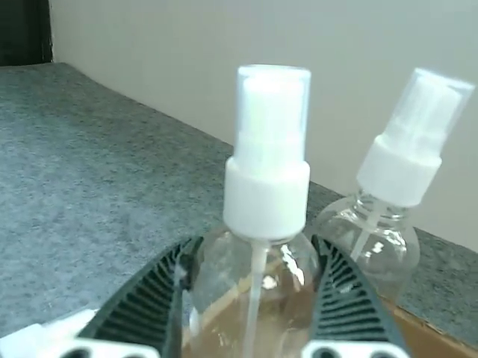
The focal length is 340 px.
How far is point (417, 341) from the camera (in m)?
0.156
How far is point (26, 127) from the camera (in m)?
0.338
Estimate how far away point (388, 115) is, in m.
0.291
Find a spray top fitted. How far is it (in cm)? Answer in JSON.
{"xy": [402, 162], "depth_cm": 10.7}
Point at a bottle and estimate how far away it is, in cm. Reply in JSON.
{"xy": [367, 224], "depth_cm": 12.2}
